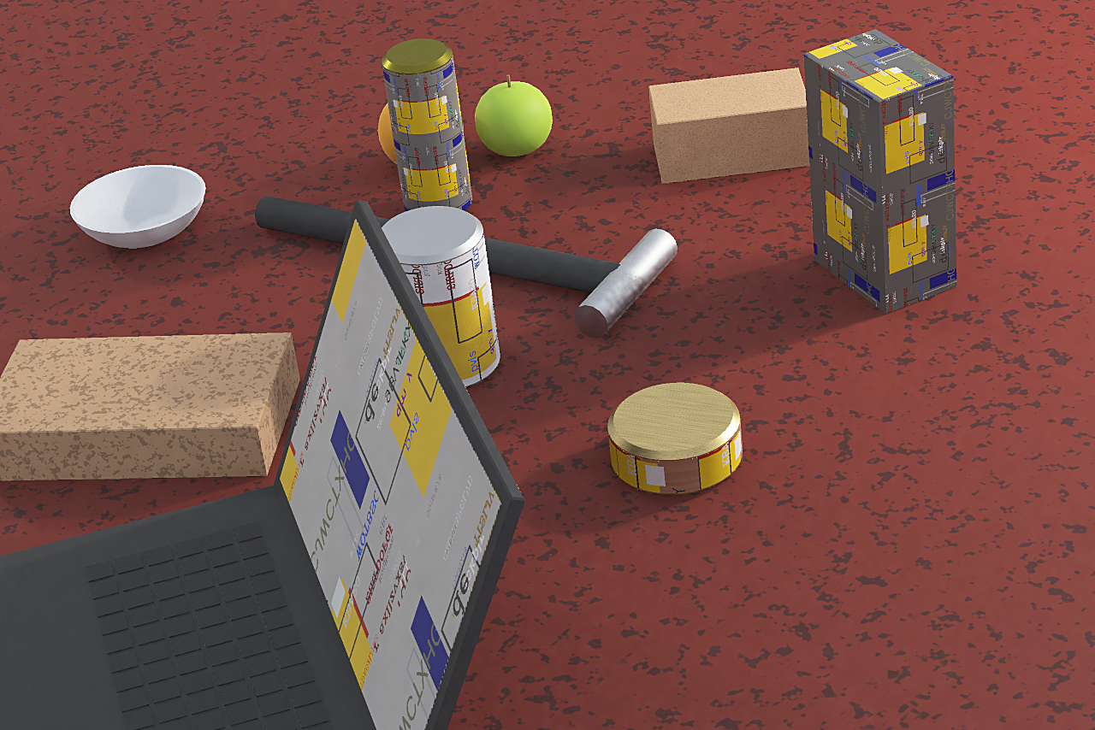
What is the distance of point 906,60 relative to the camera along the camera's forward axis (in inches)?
67.57

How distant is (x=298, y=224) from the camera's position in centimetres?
192.2

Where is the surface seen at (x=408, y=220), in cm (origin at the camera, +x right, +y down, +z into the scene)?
(-9.4, -9.8, 171.9)

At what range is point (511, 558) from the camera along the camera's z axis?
1.573 meters

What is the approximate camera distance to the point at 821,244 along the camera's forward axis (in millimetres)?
1813

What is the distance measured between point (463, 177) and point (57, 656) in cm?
56.2

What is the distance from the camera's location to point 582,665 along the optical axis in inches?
58.30

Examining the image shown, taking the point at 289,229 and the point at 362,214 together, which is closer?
the point at 362,214

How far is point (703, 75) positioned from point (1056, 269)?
1.377ft

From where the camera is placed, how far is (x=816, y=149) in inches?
69.73

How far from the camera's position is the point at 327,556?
1.532 meters

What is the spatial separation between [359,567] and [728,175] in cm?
59.5

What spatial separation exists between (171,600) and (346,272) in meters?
0.228

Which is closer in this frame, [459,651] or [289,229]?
[459,651]

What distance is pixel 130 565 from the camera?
1586 mm

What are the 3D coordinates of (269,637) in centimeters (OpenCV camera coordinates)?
(-16.6, 16.3, 151.4)

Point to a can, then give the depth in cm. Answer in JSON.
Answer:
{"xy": [675, 438], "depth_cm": 160.2}

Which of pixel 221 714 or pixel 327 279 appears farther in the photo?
pixel 327 279

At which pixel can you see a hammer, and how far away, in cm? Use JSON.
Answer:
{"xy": [514, 261], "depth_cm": 183.6}
